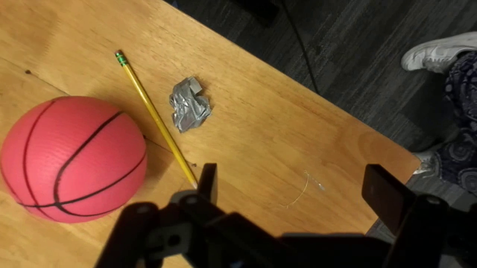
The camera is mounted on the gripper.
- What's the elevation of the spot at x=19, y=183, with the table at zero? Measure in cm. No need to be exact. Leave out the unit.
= 12
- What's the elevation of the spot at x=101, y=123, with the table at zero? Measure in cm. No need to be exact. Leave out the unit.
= 9
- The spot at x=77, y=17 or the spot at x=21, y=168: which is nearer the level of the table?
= spot at x=77, y=17
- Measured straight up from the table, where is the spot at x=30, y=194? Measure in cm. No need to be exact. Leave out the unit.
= 12
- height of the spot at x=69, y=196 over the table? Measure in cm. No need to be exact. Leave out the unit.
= 11
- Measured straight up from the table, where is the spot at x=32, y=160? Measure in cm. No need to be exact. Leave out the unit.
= 12
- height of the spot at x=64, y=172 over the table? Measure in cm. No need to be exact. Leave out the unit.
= 12
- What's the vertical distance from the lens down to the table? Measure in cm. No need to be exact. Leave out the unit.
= 31
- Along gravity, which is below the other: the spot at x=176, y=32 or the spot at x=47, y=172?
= spot at x=176, y=32
